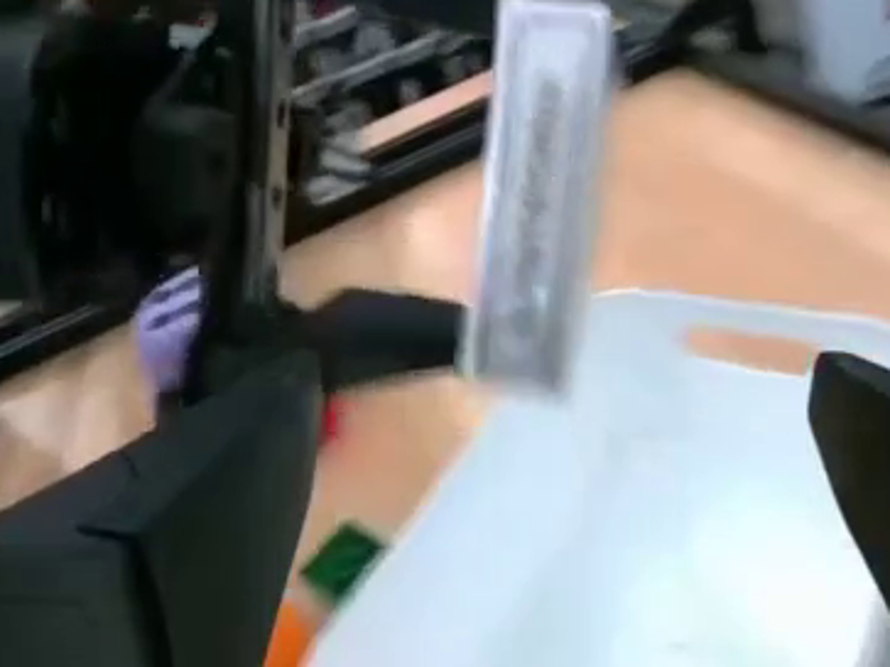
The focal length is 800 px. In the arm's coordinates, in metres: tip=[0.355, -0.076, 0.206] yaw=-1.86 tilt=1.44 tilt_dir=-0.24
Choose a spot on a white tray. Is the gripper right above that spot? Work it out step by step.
White tray: at (626, 552)
Where the gripper would land: below the picture
Error right in the picture: about -0.027 m
Error up in the picture: about 0.133 m
Picture right, in the arm's axes = (cos(yaw), sin(yaw)) = (cos(-1.86), sin(-1.86)) = (-0.285, -0.958)
Picture up, in the arm's axes = (-sin(yaw), cos(yaw)) = (0.958, -0.285)
Move = error right * picture right + error up * picture up = -0.027 * (-0.285, -0.958) + 0.133 * (0.958, -0.285) = (0.135, -0.012) m
Target = tip + move = (0.355, -0.076) + (0.135, -0.012) = (0.490, -0.088) m
Distance to move = sqrt(0.135^2 + (-0.012)^2) = 0.136 m
Lined up (within 0.02 m)? 0.136 >= 0.02, so no
